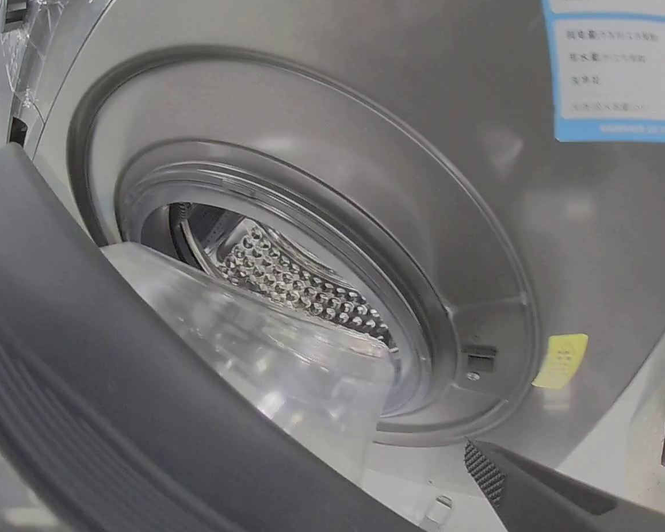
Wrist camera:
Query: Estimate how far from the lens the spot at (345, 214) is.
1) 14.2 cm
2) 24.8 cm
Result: 1
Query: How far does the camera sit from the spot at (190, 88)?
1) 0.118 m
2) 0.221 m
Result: 1
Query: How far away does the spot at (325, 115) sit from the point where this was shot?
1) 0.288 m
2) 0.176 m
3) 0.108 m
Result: 3
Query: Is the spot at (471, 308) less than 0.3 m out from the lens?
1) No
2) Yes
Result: 2
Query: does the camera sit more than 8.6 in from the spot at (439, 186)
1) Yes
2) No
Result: 2
